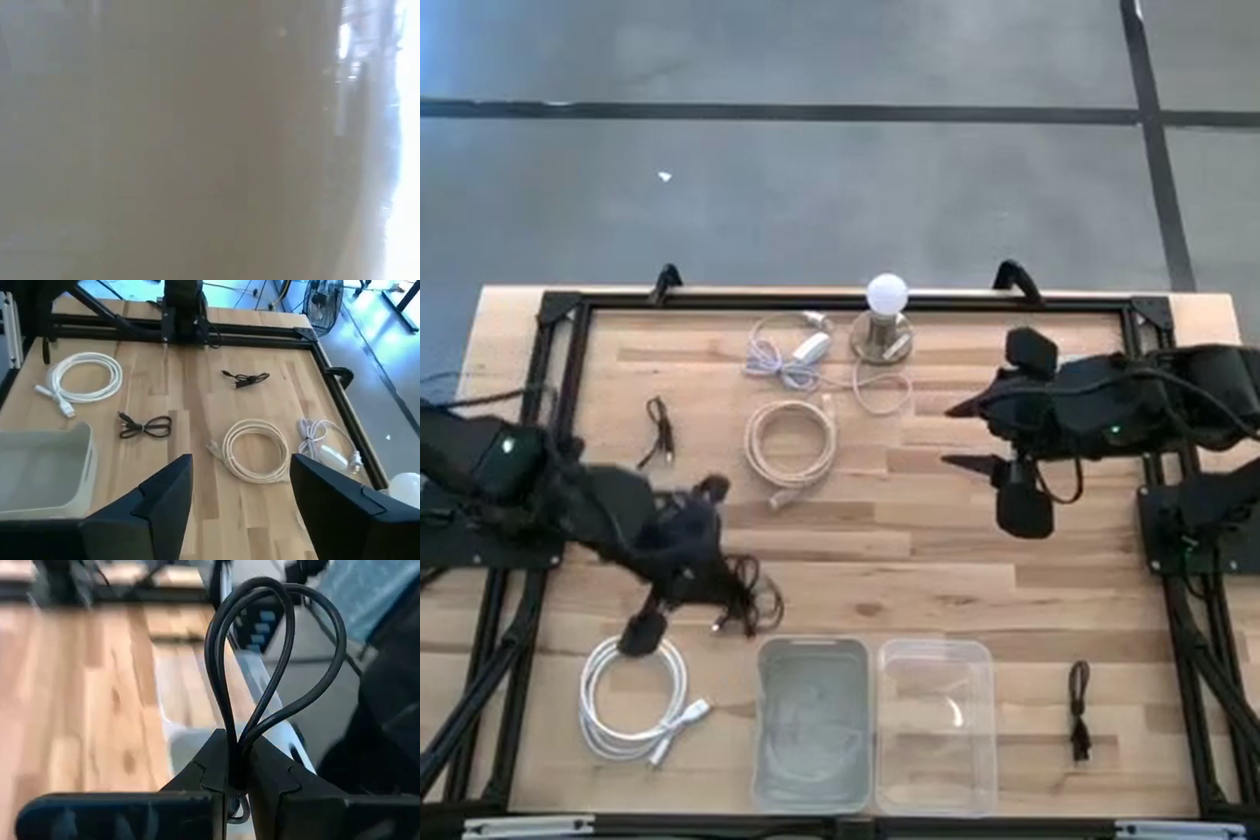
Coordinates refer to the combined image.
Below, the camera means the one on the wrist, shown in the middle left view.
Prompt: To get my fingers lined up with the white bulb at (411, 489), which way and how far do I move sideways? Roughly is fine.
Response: Right 26cm

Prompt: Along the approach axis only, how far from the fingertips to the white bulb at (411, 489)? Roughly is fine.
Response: Roughly 20cm

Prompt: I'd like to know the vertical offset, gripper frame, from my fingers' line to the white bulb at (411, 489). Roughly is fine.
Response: Down 16cm

